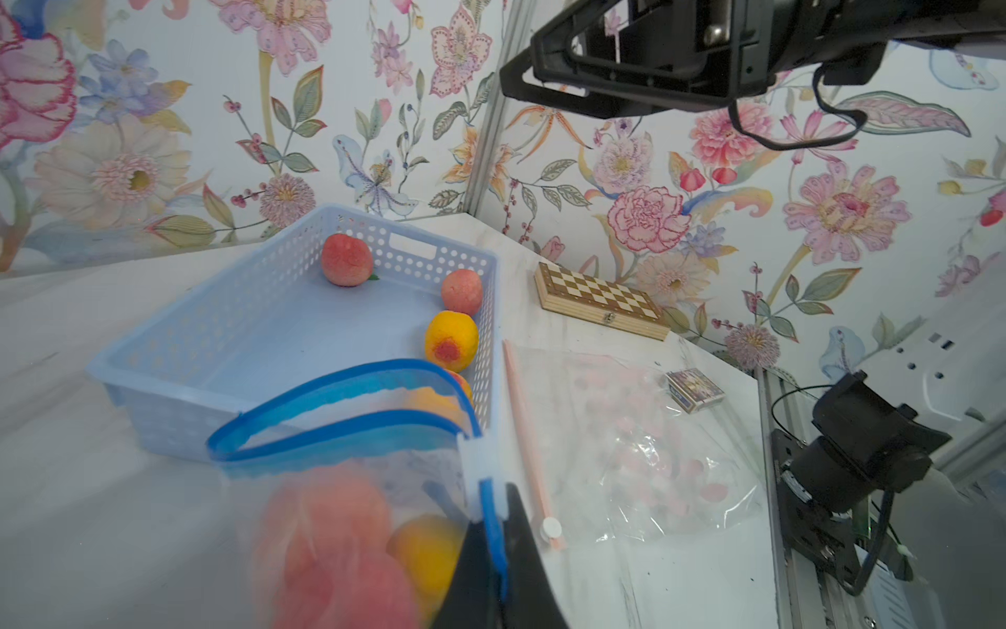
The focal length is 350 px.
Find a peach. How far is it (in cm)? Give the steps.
Location: (347, 258)
Edges: (343, 286), (351, 237)
Size in pixels = √((351 − 343)² + (286 − 237)²) = 50 px
True size ≈ 6.0 cm
Depth = focal length × true size ÷ size in pixels = 350 × 6.0 ÷ 50 = 42.0 cm
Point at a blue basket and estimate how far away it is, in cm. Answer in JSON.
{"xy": [267, 328], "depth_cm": 37.2}
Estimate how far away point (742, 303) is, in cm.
68.1
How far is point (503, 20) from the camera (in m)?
0.75
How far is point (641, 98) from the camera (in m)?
0.14
